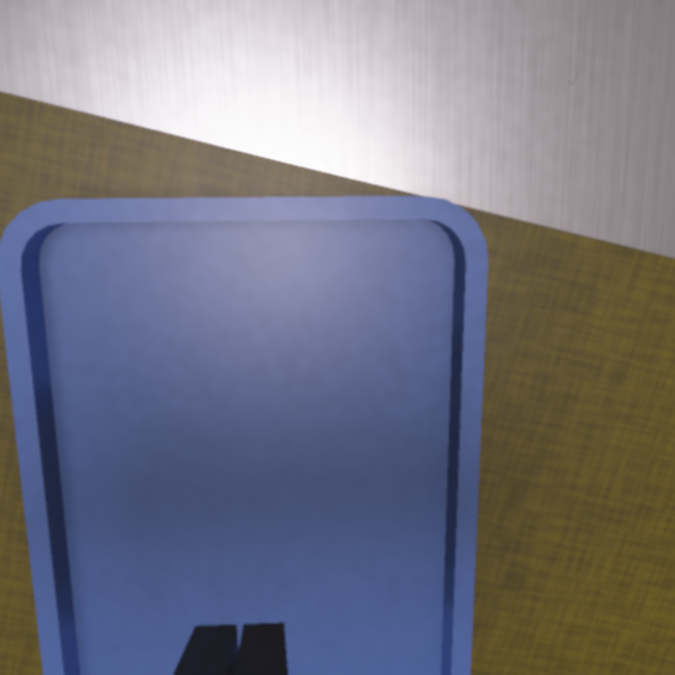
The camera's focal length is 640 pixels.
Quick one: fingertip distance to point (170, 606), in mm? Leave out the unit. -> 83
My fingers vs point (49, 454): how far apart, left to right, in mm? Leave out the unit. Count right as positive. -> -51
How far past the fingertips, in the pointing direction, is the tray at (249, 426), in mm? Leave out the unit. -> 68
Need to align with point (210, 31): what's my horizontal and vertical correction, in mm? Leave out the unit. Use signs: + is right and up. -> -11, 101
